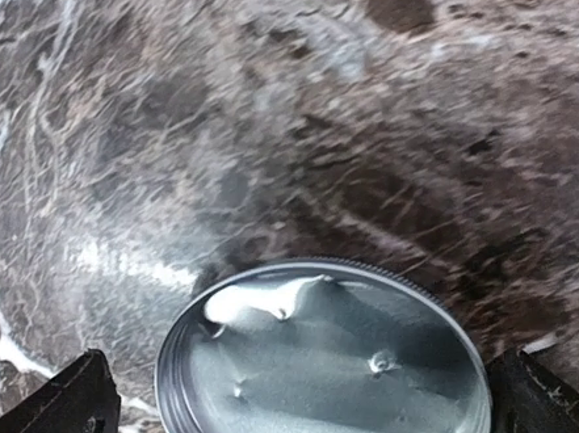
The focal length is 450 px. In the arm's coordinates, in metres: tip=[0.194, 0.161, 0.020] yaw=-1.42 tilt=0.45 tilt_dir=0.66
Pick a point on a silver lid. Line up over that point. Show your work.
Silver lid: pixel (303, 364)
Where the gripper would land: (310, 367)
Error right in the picture ≈ -0.002 m
Error up in the picture ≈ 0.000 m
Picture right, in the arm's axes = (cos(yaw), sin(yaw)) = (cos(-1.42), sin(-1.42)) = (0.150, -0.989)
Picture up, in the arm's axes = (-sin(yaw), cos(yaw)) = (0.989, 0.150)
Move = error right × picture right + error up × picture up = -0.002 × (0.150, -0.989) + 0.000 × (0.989, 0.150) = (0.000, 0.002) m
Target = tip + move = (0.194, 0.161) + (0.000, 0.002) = (0.194, 0.163) m
Distance to move = √(0.000² + 0.002²) = 0.002 m
Lined up before the move (within 0.02 m)? 0.002 < 0.02, so yes
